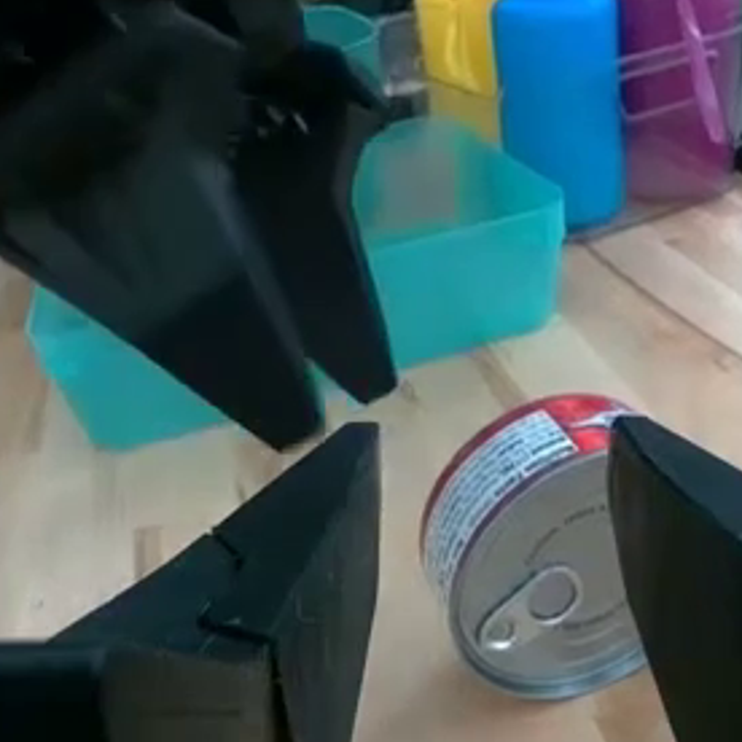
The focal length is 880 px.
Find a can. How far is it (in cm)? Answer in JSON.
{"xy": [520, 552], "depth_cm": 23.4}
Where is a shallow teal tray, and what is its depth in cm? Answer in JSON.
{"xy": [461, 194], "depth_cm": 54.0}
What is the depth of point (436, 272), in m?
0.403
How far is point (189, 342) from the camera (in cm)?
16.5
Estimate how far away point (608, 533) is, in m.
0.241
